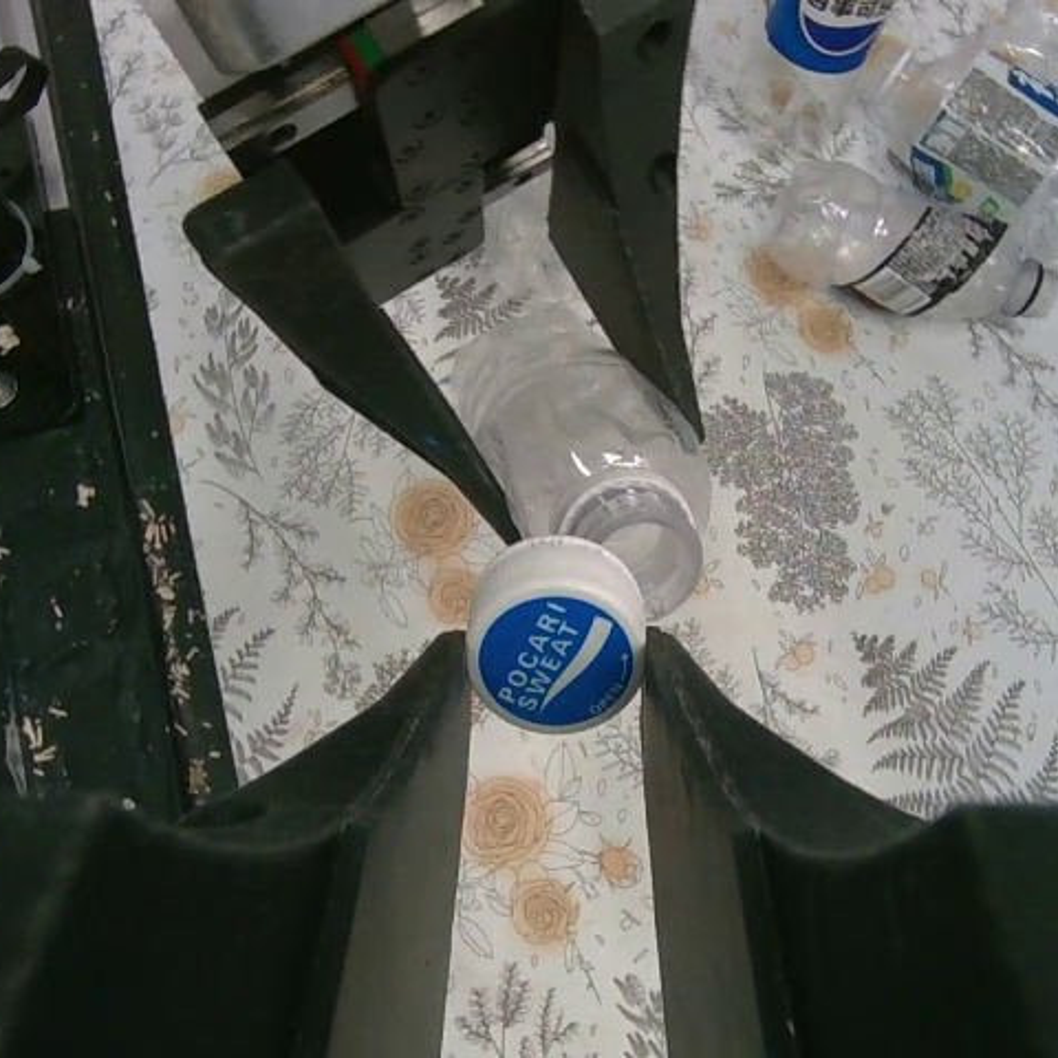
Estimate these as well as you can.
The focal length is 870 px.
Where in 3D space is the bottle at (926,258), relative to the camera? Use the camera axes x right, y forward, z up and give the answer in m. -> (0.182, 0.437, 0.142)
